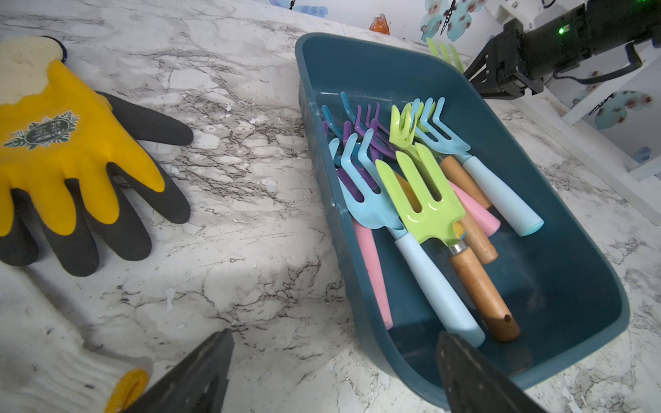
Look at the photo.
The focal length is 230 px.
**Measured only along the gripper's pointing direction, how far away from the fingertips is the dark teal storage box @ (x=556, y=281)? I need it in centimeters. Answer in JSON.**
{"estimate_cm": 12}

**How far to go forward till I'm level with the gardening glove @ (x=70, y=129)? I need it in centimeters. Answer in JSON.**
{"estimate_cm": 13}

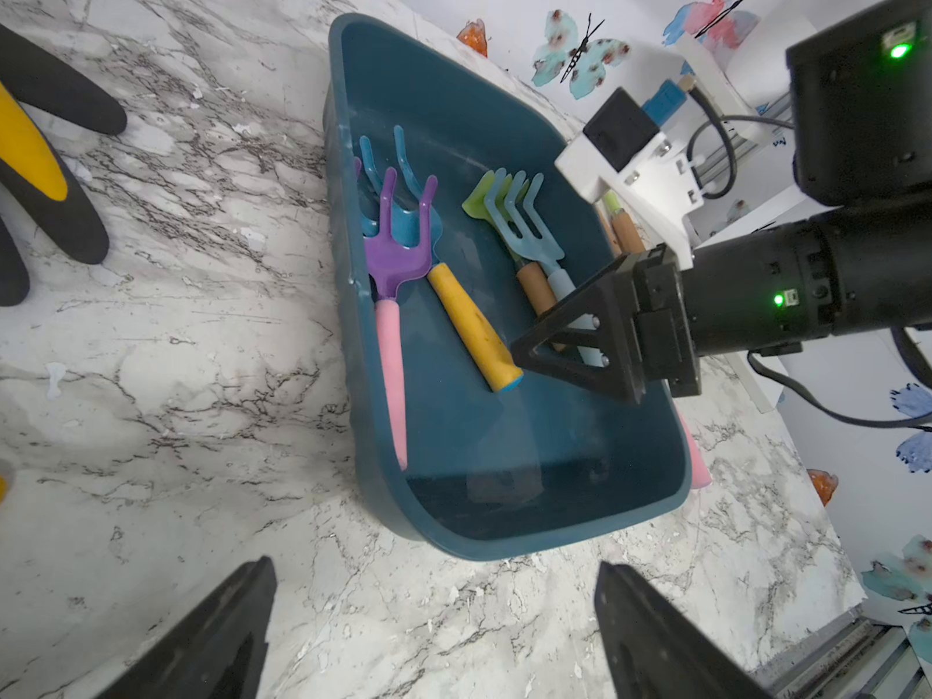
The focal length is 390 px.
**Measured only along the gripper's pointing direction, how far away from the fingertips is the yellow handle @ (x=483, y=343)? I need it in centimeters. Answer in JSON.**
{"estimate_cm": 19}

